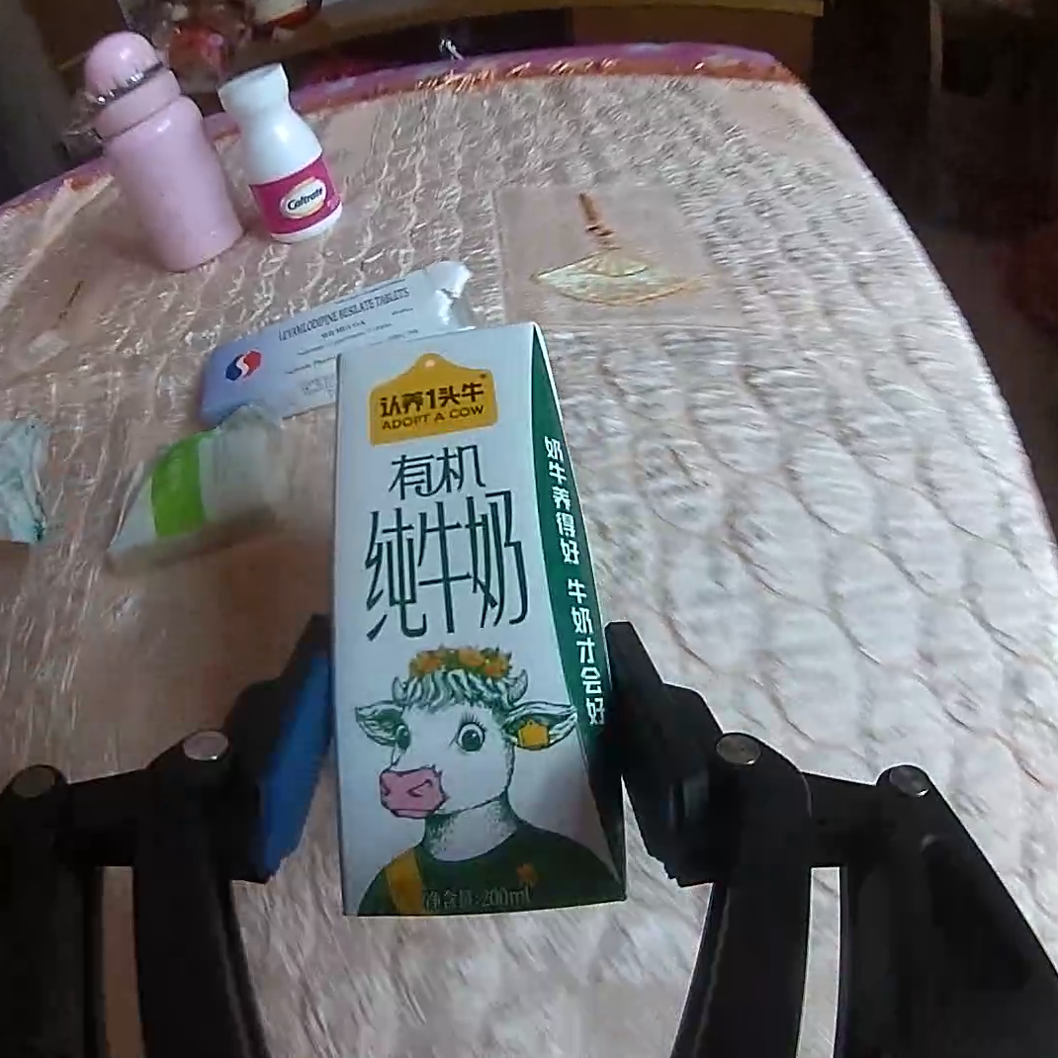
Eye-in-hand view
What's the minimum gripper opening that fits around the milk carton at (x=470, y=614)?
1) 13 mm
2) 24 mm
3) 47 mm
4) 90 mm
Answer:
3)
